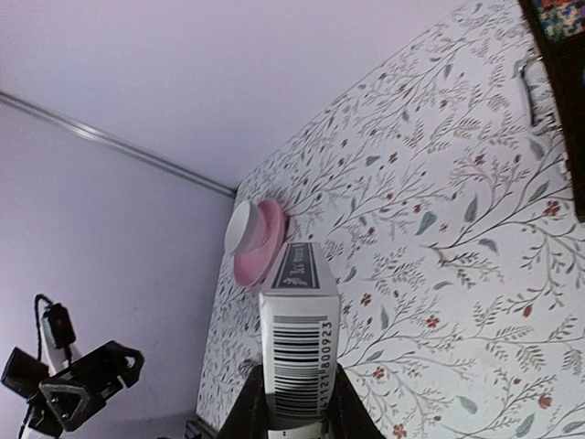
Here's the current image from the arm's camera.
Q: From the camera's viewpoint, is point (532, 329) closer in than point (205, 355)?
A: Yes
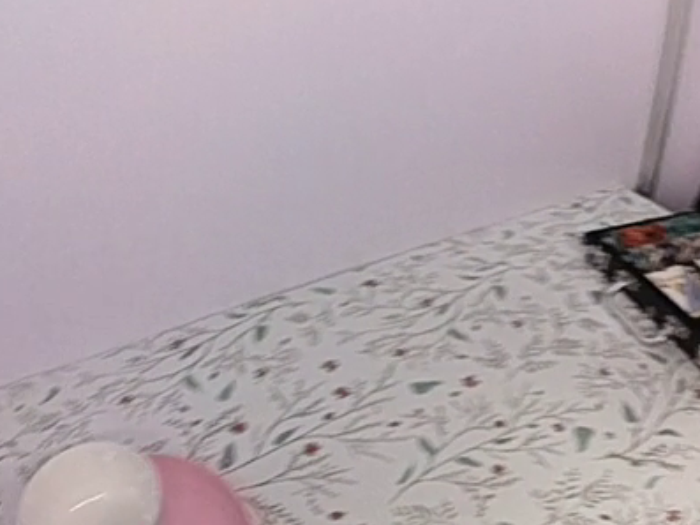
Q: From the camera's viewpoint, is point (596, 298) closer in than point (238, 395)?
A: No
